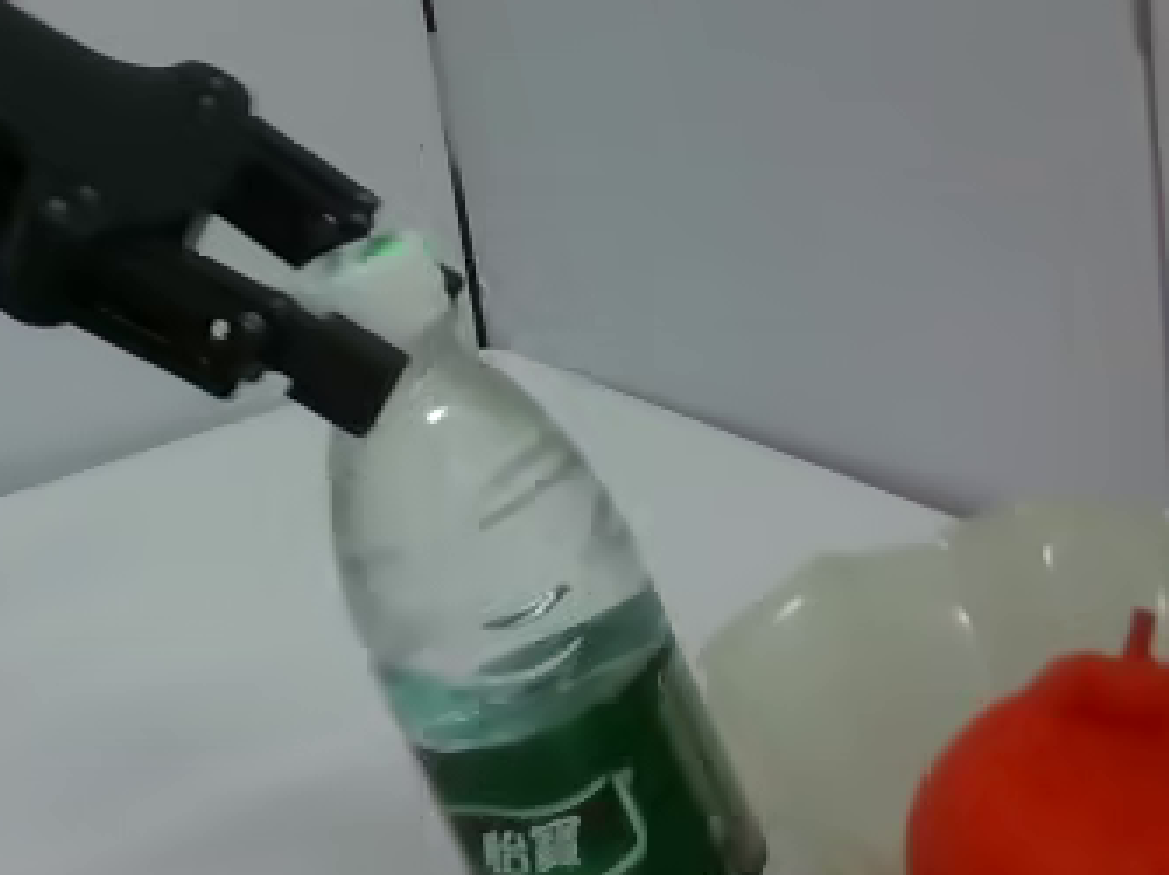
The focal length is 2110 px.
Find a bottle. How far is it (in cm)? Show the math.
Pixel: (530, 670)
Endpoints: (404, 728), (667, 615)
Size in the image = sqrt((667 - 404)^2 + (728 - 615)^2) = 286 px
Real size: about 5.9 cm
Depth = focal length * real size / size in the image = 2110 * 5.9 / 286 = 43.5 cm
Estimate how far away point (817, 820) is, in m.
0.52
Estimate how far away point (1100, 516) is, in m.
0.58
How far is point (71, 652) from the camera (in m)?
0.75
